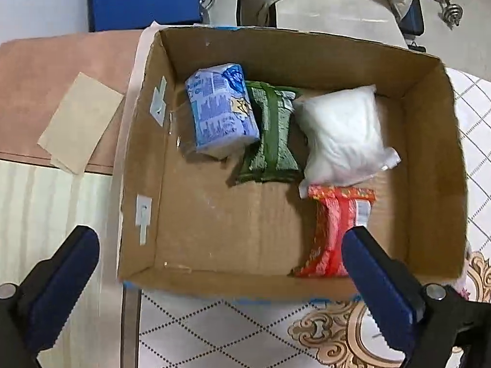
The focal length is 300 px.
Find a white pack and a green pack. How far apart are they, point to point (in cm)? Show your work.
White pack: pixel (343, 135), depth ≈ 29.7 cm
Green pack: pixel (273, 135), depth ≈ 31.1 cm
Offset across the image ≈ 7.5 cm
Depth offset = 31.1 − 29.7 = 1.4 cm
Total distance = √(offset across the image² + depth offset²) = √(7.5² + 1.4²) = 7.6 cm
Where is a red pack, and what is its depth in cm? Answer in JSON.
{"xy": [336, 225], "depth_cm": 28.6}
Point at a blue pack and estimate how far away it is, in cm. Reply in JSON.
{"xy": [220, 115], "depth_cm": 30.4}
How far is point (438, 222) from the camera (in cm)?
26.2
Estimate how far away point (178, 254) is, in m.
0.323
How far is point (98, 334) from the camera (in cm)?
30.2
